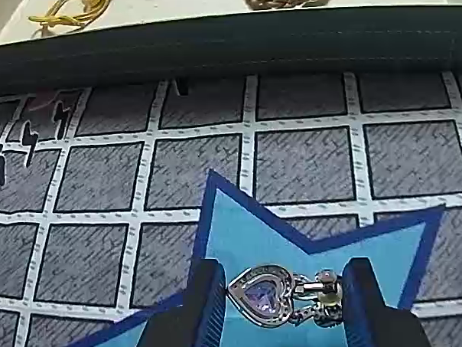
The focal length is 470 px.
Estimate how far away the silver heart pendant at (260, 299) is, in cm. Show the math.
True size ≈ 1.7 cm
Opposite edges: (260, 265), (260, 326)
Size in pixels = 326 - 265 = 61 px
Depth = focal length × true size / size in pixels = 470 × 1.7 / 61 = 13.1 cm
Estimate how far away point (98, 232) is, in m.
0.173
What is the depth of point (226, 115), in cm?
19.7
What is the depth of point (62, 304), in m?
0.157
